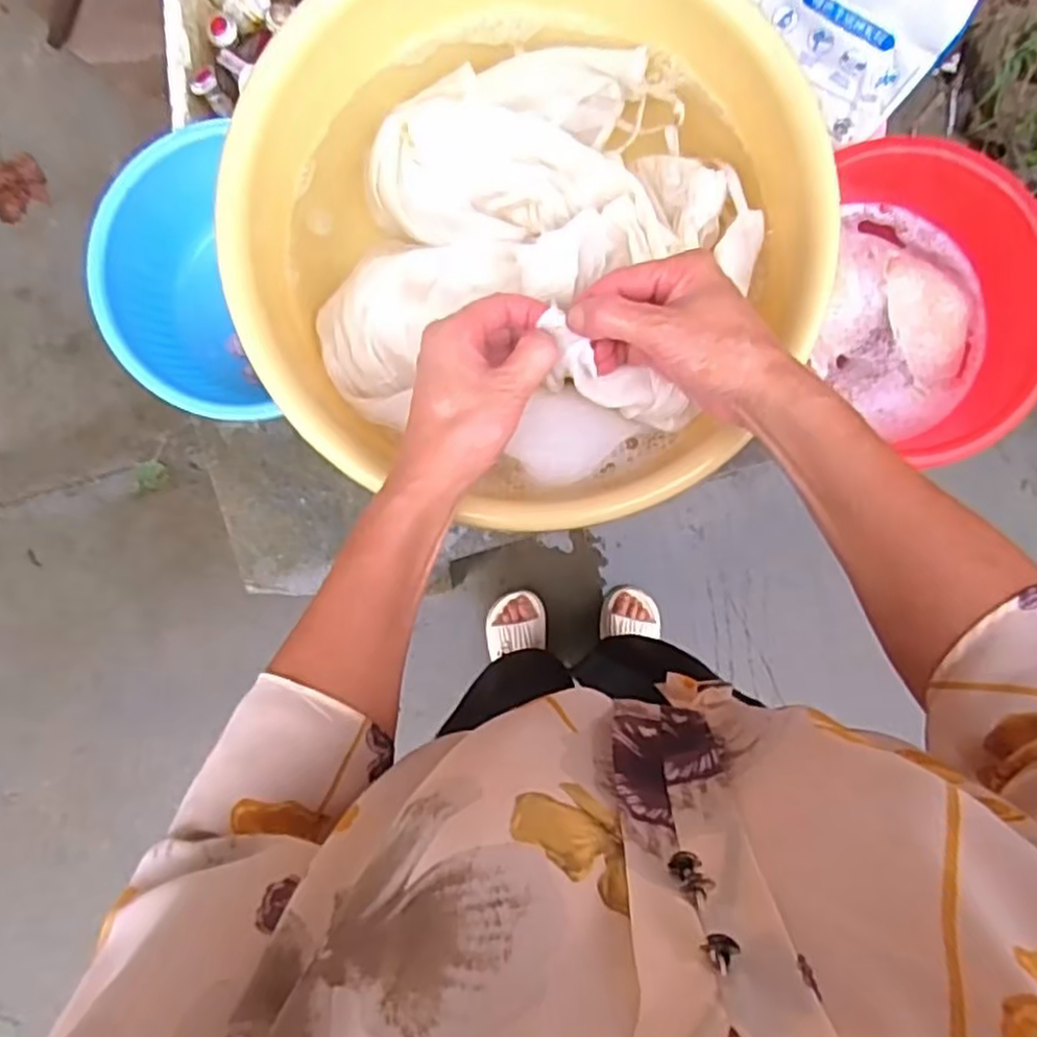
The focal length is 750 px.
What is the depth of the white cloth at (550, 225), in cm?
50.0
